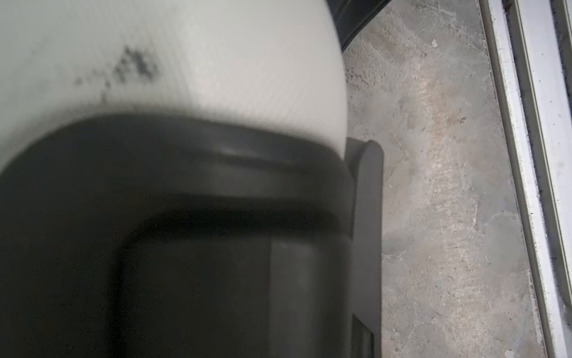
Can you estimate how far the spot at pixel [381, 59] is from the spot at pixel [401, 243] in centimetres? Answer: 12.9
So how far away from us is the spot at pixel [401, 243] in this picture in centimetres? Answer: 26.3
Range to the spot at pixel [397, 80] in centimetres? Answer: 27.5
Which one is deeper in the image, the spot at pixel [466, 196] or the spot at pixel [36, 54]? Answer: spot at pixel [466, 196]
